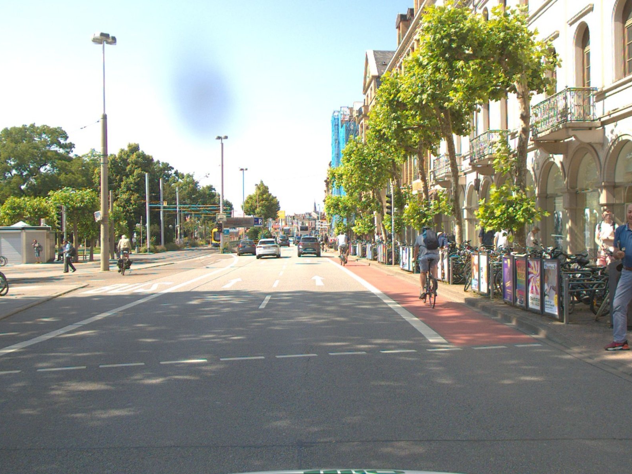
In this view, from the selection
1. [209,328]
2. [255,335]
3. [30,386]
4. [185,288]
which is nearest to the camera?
[30,386]

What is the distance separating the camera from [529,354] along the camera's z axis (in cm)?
825

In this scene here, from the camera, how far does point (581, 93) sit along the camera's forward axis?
2058 cm

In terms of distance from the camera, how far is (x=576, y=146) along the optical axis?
809 inches

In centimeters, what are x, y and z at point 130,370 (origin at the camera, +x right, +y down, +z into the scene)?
(-208, 143, 720)

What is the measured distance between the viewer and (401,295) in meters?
16.0

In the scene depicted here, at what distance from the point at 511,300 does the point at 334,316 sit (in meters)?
3.65

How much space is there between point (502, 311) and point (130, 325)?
6826 mm

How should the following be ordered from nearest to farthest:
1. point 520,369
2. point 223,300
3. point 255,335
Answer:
point 520,369, point 255,335, point 223,300

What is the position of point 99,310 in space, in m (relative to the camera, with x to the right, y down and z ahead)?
(-4.74, 1.53, 14.00)

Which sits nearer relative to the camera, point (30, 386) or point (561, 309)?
point (30, 386)

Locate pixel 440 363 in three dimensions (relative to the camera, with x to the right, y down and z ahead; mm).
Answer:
(1486, 1433, 7590)

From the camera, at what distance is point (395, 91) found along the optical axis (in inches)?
871

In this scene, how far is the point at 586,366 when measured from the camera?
24.3 ft

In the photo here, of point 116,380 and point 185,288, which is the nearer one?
point 116,380

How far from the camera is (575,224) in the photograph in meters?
21.1

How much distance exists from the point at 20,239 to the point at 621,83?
1754 inches

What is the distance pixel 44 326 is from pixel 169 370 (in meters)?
5.17

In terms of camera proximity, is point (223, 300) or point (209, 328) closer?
point (209, 328)

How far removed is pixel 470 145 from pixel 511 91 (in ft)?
32.1

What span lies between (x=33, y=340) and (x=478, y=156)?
2171cm

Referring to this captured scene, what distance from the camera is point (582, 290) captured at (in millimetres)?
11796

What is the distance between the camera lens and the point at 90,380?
667 cm
